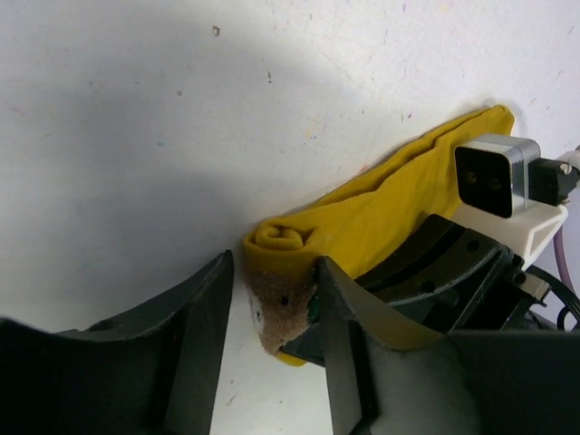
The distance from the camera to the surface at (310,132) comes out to 154 millimeters.
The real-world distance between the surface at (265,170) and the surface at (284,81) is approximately 36 millimeters.
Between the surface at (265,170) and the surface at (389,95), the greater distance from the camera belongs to the surface at (389,95).
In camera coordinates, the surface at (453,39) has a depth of 193 millimeters.
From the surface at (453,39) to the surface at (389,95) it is 57 millimeters.
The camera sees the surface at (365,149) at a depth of 182 millimeters.
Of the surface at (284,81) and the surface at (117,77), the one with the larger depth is the surface at (284,81).
